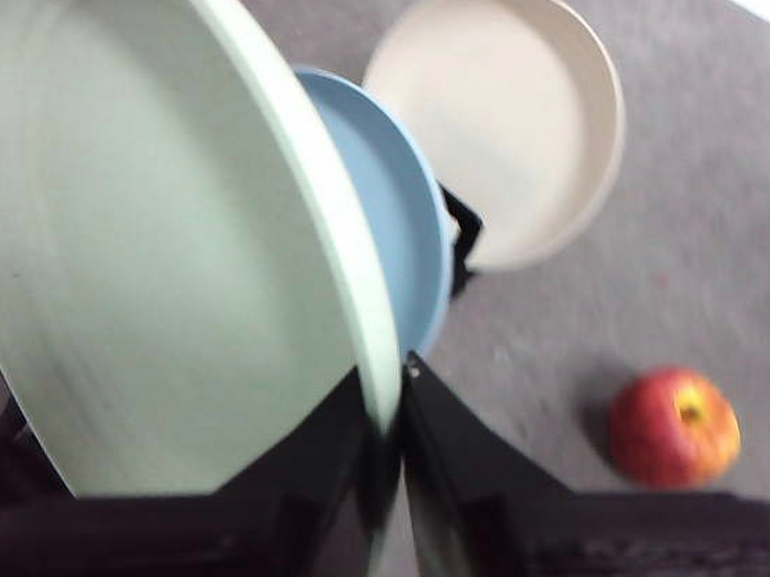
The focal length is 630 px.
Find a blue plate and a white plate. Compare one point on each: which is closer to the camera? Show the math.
Blue plate: pixel (387, 168), depth ≈ 32.9 cm
White plate: pixel (493, 71), depth ≈ 44.9 cm
Compare the depths: 32.9 < 44.9
Closer: blue plate
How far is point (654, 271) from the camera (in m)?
0.508
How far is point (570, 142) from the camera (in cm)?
42.2
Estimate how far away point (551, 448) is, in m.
0.415
